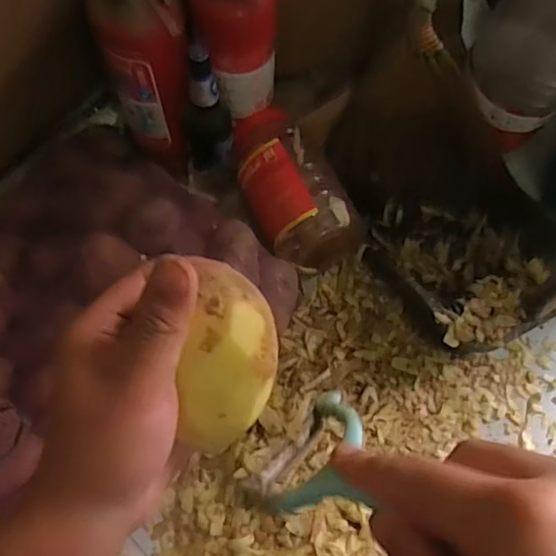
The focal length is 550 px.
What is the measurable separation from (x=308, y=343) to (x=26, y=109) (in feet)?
1.706

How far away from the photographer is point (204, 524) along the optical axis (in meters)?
0.687

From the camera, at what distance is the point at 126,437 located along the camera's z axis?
0.712ft

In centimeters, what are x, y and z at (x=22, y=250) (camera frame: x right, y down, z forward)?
(-37.8, -3.9, 82.4)

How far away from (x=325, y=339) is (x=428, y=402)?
0.559 ft

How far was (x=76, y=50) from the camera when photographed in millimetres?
828

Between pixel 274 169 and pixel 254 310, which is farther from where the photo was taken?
pixel 274 169

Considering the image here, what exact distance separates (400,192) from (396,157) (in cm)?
5.4

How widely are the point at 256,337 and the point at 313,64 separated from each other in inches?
32.83

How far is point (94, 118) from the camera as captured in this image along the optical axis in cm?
93.8

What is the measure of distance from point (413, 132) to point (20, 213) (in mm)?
605

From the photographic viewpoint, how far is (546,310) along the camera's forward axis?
2.317ft

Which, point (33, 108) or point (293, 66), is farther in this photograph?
point (293, 66)

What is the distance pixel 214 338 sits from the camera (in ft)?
0.763

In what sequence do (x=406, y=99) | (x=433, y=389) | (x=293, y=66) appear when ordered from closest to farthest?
(x=433, y=389) → (x=406, y=99) → (x=293, y=66)

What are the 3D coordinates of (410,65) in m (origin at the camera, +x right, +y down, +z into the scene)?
(0.195, -0.311, 0.833)

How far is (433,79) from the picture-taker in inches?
32.38

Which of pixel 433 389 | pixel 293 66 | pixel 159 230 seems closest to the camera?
pixel 159 230

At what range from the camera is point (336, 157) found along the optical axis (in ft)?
3.157

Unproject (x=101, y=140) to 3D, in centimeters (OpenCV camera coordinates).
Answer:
(-27.5, -21.3, 87.9)

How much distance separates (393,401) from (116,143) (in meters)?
0.585

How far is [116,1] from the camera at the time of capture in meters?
0.692

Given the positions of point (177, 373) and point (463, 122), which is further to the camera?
point (463, 122)
